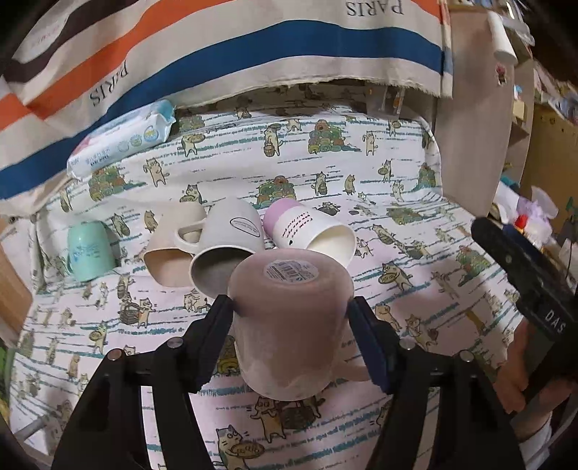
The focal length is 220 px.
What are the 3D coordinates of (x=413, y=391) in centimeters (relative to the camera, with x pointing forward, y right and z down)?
(4.8, 3.8, 4.5)

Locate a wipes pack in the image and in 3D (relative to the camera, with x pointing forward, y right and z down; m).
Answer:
(123, 137), at (0.243, -0.252, -0.159)

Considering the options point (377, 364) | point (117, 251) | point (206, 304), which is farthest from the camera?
point (117, 251)

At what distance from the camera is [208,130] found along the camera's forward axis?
309 millimetres

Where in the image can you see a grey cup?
[228,250]

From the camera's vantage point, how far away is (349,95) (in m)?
0.46

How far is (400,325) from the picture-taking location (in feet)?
0.66

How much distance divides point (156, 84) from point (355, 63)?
0.37 metres

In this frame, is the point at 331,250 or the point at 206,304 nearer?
the point at 206,304

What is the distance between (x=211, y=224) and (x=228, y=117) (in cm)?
26.0

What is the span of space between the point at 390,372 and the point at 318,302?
5.0 centimetres

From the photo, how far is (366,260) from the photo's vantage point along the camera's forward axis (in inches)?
11.17

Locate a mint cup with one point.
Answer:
(89, 250)

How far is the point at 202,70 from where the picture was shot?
0.27m

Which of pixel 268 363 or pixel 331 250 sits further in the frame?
pixel 331 250

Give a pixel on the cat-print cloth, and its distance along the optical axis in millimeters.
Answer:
(415, 289), 235 millimeters

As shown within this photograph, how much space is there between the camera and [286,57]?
0.24 m

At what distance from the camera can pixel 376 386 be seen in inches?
6.13

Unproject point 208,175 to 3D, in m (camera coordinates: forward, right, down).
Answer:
(0.339, -0.131, -0.109)

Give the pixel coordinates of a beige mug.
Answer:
(170, 250)

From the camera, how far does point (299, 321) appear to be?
0.10 metres

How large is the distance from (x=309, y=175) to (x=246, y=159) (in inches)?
4.90

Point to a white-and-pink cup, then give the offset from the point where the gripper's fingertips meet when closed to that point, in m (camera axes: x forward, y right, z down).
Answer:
[311,231], offset (0.086, 0.023, -0.044)
